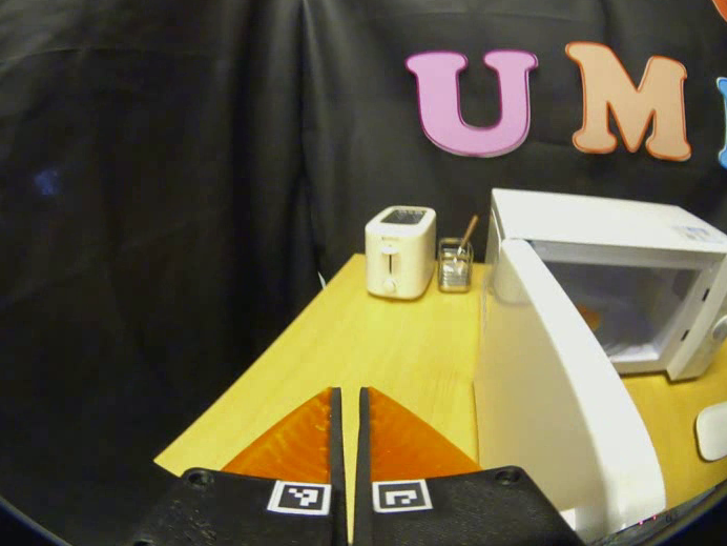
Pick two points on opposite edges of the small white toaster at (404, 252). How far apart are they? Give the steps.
Actual size ≈ 13.9 cm
Edges: (366, 252), (434, 252)
Size in pixels = 434 − 366 = 68 px
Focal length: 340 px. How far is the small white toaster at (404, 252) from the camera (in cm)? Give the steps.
Depth = focal length × actual size / size in pixels = 340 × 13.9 / 68 = 69.5 cm
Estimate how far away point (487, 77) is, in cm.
64.3
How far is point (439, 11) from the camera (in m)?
0.612
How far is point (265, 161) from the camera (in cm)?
79.2
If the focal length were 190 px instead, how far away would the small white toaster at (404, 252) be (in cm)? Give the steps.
Depth = focal length × actual size / size in pixels = 190 × 13.9 / 68 = 38.8 cm
